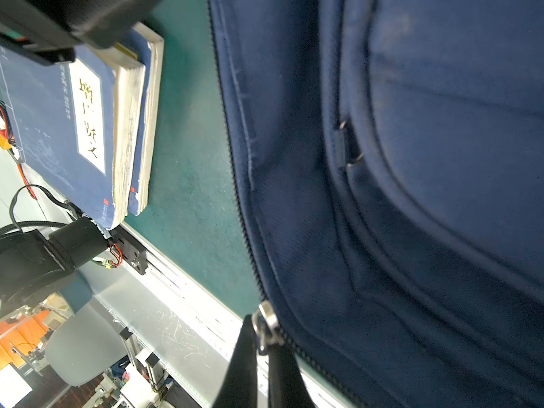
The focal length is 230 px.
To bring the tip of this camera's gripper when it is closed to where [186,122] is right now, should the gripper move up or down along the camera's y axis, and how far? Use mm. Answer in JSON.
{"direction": "up", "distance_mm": 111}

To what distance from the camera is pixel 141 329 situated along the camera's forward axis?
2.018 ft

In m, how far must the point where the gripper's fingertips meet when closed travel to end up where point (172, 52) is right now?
0.175

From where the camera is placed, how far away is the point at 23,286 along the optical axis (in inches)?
9.98

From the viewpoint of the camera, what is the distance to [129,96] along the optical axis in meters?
0.162

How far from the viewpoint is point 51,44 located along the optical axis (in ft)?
0.227

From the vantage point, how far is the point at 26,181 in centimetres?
50.2

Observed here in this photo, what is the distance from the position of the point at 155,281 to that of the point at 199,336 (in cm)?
11.7

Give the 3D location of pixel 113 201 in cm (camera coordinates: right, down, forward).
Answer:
(-16.3, -0.2, 22.6)

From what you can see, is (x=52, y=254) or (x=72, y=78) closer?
(x=72, y=78)

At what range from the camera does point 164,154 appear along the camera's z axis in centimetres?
21.7

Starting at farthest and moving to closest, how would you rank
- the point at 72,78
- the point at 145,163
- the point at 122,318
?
the point at 122,318, the point at 145,163, the point at 72,78

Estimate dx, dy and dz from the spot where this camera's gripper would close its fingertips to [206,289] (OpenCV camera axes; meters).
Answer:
(-0.081, 0.058, 0.208)

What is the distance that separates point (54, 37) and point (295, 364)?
0.392ft

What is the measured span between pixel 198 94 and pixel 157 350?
69.1 centimetres

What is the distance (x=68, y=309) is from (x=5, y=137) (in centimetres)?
55.7

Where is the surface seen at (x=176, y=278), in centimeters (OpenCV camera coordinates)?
(-14.4, 10.4, 33.9)

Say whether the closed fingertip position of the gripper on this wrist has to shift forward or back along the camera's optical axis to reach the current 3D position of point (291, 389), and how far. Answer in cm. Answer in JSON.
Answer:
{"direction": "back", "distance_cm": 3.3}

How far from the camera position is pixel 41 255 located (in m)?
0.282

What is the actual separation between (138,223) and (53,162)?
0.118m

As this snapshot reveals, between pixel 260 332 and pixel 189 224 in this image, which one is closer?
pixel 260 332

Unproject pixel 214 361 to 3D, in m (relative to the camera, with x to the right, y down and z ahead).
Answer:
(-0.105, 0.264, 0.413)

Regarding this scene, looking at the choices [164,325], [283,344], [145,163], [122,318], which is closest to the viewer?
[283,344]

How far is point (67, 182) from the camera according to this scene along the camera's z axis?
0.238 metres

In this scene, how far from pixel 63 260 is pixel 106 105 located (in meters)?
0.256

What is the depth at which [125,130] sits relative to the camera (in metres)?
0.180

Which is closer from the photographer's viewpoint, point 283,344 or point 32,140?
point 283,344
